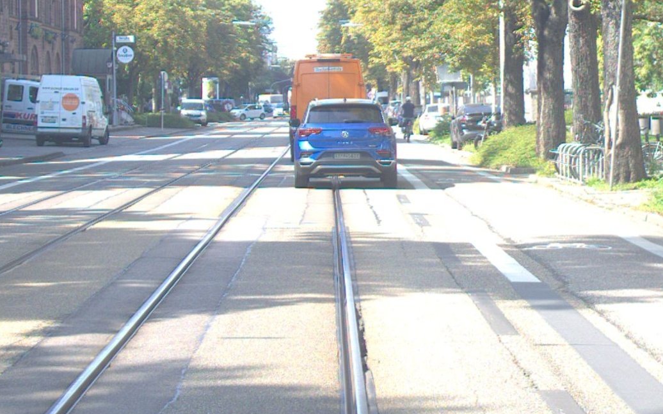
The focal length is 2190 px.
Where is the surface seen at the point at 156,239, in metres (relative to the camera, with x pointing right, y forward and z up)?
(-1.83, 22.98, -0.34)

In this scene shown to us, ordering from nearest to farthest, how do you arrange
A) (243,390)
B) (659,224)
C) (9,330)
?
(243,390) → (9,330) → (659,224)

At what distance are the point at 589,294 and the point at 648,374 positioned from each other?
491 centimetres

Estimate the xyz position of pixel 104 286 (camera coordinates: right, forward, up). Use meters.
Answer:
(-1.78, 17.29, -0.63)

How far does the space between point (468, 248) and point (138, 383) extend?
411 inches

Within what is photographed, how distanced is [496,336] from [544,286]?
3.81 meters

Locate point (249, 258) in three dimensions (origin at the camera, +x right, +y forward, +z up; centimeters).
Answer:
(-76, 2048, -48)

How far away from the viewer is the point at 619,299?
16.4 meters

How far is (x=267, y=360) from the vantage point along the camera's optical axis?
12.4 metres

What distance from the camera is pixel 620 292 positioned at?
16977 mm

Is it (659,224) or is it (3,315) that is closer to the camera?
(3,315)

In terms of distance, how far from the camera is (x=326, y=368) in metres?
12.1

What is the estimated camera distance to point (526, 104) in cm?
6060

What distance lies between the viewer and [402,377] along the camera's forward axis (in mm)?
11862

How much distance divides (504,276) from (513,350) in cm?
545

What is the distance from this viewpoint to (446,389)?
1143 cm

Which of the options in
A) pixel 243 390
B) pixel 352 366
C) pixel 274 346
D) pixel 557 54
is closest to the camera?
pixel 243 390

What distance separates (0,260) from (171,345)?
7.15m

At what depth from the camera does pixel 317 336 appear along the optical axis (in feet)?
45.1

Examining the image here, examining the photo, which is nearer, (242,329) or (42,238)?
(242,329)

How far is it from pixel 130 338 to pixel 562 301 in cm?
385

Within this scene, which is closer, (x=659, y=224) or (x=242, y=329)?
(x=242, y=329)

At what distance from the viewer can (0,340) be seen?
13.7 m
